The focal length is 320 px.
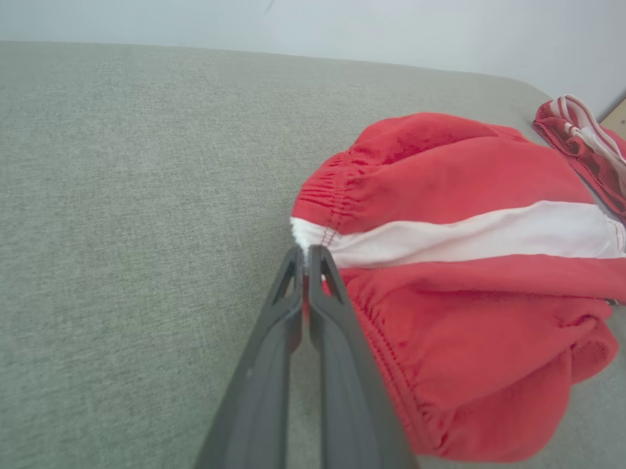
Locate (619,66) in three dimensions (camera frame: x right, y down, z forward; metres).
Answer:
(0.882, -0.487, 0.894)

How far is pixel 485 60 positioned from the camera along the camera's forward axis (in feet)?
2.281

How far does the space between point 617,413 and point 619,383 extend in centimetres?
2.3

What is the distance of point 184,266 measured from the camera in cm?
15.1

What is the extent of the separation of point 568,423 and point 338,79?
1.103 feet

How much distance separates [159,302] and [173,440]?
57 mm

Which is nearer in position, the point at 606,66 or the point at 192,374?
the point at 192,374

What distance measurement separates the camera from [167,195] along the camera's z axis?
172mm

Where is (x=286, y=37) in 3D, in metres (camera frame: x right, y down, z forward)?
(-0.041, -0.309, 0.497)

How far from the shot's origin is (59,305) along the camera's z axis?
0.410ft

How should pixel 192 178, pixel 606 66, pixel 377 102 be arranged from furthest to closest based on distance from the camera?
pixel 606 66 > pixel 377 102 > pixel 192 178

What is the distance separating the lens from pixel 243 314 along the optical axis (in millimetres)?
146

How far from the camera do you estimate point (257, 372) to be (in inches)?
2.47

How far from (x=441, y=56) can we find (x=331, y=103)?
0.493 meters

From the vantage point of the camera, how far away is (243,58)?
31.2 centimetres

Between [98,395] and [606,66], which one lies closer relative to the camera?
[98,395]

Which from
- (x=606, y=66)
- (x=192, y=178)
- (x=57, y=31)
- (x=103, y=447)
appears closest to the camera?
(x=103, y=447)

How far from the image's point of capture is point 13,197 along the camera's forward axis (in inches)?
5.75

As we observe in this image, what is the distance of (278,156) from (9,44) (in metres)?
0.241

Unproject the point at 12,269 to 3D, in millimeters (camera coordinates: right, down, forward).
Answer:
(-131, 15, 127)

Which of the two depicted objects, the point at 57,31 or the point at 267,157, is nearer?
the point at 267,157

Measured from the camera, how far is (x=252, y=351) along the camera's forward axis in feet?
0.222

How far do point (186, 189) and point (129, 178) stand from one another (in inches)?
1.24
